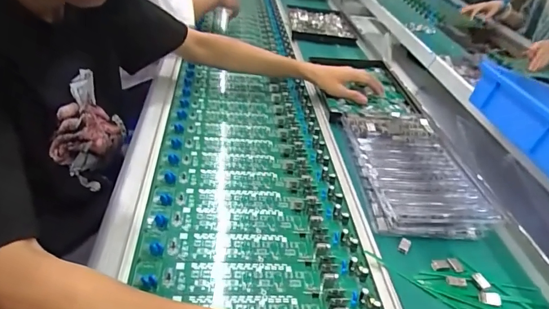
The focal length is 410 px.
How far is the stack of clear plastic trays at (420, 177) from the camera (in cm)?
66.9
